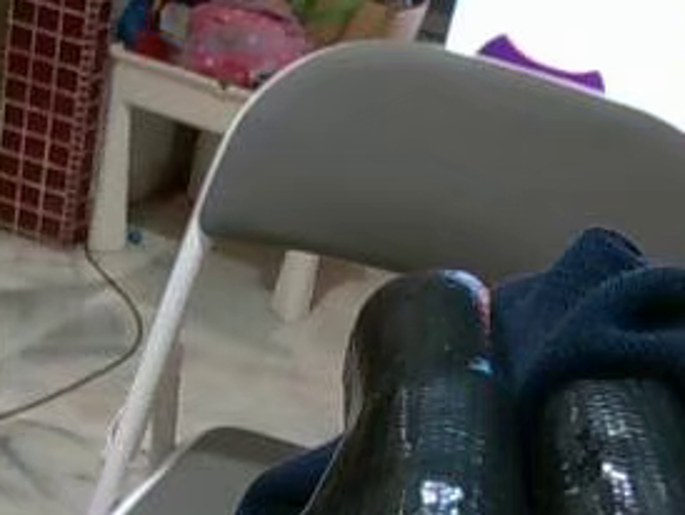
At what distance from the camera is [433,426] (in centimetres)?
7.2

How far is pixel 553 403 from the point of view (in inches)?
3.03

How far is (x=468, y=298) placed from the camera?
88mm

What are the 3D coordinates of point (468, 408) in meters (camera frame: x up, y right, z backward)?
(-0.011, 0.009, -0.074)

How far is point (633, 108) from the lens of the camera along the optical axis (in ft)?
2.46

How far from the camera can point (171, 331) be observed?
0.76 meters

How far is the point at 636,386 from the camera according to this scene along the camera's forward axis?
0.08m

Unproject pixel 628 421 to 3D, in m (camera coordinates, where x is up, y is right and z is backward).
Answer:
(-0.012, 0.021, -0.073)

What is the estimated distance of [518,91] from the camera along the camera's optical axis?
757 millimetres

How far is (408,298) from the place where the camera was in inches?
3.50

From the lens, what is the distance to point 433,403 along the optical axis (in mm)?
74
